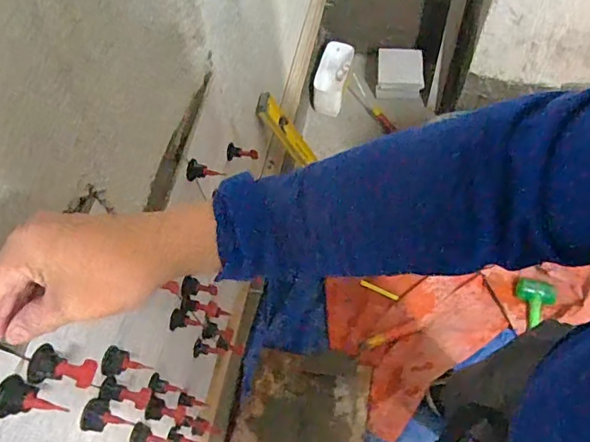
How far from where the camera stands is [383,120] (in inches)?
71.22

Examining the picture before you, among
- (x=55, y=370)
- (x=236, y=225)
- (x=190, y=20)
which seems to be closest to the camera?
(x=236, y=225)

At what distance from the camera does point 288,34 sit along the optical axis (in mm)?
1264

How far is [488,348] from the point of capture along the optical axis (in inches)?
51.04

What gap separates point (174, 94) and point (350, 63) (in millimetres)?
1238

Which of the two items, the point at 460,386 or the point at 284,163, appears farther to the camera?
the point at 460,386

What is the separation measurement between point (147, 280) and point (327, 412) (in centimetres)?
109.7

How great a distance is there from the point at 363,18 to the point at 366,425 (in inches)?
52.00

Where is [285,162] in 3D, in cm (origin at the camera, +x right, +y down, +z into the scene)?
(-2.2, -14.1, 118.5)

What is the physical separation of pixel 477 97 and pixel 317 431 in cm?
106.0

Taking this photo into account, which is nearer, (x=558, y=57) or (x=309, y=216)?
(x=309, y=216)

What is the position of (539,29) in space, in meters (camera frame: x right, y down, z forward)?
(0.654, -0.511, 1.286)

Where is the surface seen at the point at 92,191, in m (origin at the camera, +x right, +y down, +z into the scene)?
(-0.201, -0.030, 0.503)

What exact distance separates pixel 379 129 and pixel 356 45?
32.6 centimetres

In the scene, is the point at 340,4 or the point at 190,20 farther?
the point at 340,4

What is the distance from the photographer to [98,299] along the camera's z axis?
32.0 centimetres

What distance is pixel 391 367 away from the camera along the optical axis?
4.346ft

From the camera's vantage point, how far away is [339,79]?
1.754m

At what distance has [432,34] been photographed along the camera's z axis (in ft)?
5.839

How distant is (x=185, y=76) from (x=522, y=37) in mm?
1044

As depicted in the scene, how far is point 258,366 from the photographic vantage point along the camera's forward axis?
134.4 cm

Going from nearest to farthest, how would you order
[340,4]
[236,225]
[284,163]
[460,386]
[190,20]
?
[236,225]
[190,20]
[284,163]
[460,386]
[340,4]

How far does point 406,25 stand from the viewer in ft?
5.782
